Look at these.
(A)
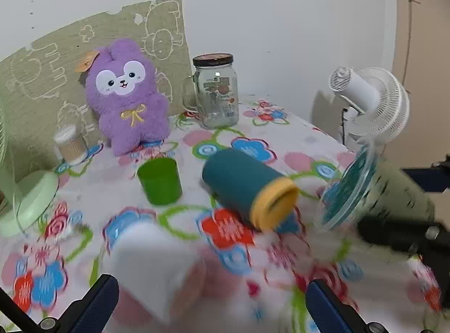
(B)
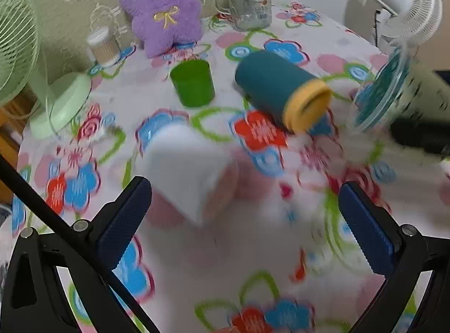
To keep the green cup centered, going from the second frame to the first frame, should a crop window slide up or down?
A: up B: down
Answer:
B
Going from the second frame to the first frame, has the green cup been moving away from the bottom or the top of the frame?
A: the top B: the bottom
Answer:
A
